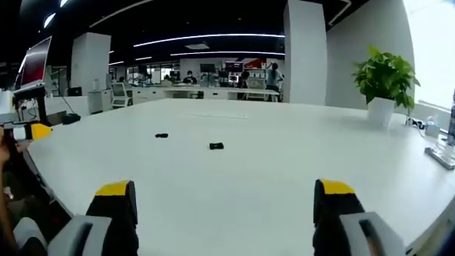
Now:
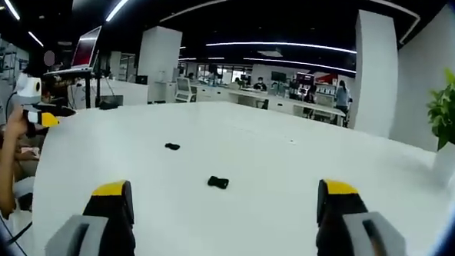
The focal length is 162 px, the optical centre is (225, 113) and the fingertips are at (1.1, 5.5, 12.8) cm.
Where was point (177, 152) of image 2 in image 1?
[167, 140]
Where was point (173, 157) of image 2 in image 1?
[164, 146]
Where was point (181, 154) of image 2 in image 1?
[171, 142]
